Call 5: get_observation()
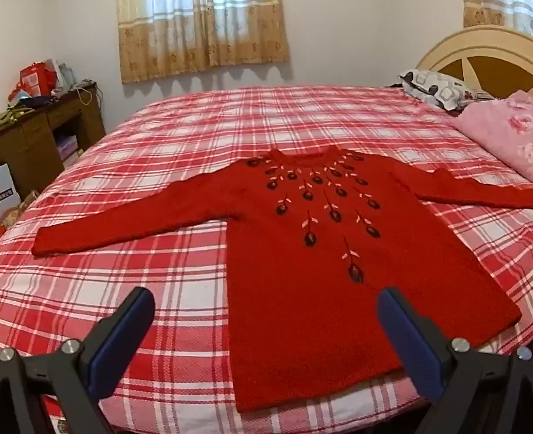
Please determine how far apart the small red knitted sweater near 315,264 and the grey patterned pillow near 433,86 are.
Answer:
126.9 centimeters
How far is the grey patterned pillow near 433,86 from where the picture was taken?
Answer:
103.6 centimeters
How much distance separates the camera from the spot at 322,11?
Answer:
172.5 centimeters
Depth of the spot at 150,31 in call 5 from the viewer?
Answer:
168.9 centimeters
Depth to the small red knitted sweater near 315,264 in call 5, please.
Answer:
33.5 centimeters
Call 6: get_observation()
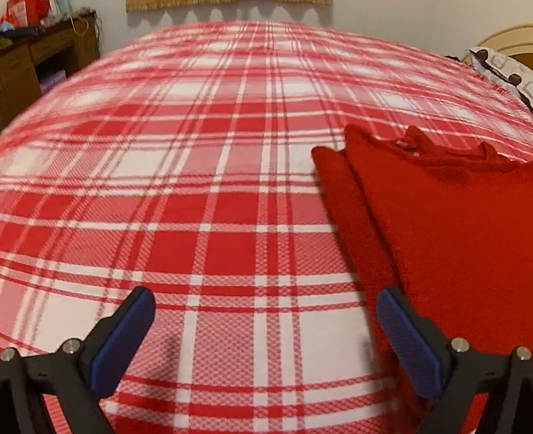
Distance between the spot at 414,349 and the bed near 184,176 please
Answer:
20.2 centimeters
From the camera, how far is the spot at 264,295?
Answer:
14.8 centimeters
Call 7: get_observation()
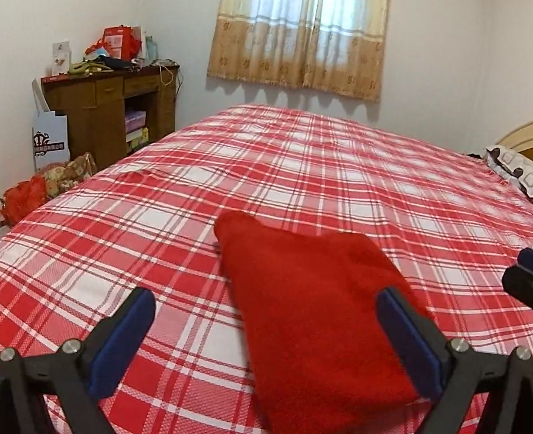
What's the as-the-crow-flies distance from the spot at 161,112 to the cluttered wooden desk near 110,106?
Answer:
66.7 centimeters
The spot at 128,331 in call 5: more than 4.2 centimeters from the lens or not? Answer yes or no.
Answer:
Yes
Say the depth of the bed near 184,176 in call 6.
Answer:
21.5 centimeters
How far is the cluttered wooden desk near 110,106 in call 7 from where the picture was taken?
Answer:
140.3 centimeters
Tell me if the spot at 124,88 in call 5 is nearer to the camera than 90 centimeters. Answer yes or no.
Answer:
No
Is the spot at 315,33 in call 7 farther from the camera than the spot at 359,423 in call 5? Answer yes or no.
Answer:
Yes
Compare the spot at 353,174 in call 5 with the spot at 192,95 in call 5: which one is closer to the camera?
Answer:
The spot at 353,174 in call 5
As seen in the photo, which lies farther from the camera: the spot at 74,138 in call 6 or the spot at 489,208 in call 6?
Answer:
The spot at 74,138 in call 6
